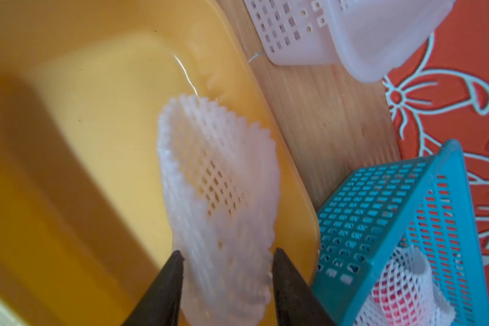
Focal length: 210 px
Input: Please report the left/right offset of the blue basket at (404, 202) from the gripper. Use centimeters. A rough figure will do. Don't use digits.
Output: Right: fifteen centimetres.
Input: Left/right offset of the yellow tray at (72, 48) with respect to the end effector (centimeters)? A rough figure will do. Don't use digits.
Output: Left: eleven centimetres.
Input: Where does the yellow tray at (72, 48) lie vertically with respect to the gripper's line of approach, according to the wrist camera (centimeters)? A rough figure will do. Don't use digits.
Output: Up: eight centimetres.
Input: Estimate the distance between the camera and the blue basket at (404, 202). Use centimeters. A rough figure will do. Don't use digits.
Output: Eighteen centimetres.
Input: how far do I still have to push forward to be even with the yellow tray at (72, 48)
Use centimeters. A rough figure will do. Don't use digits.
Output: Nine centimetres.
